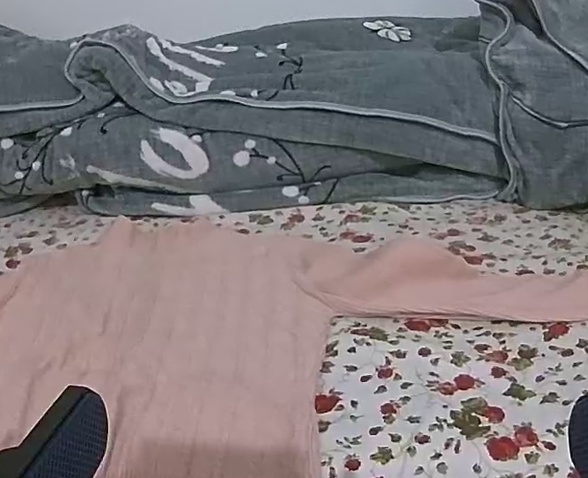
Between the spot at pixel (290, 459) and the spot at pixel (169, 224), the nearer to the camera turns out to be the spot at pixel (290, 459).
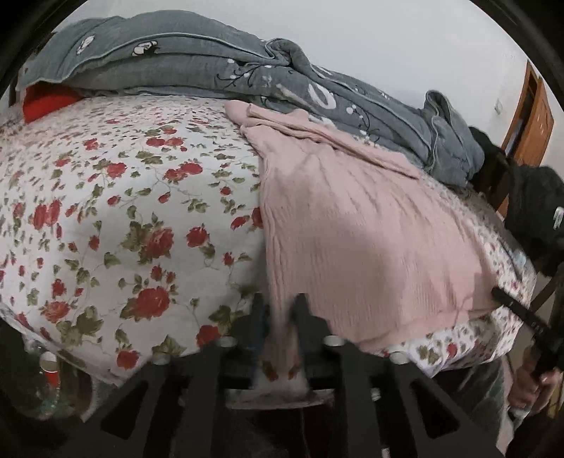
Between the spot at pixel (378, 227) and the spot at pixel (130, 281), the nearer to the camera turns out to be the spot at pixel (130, 281).
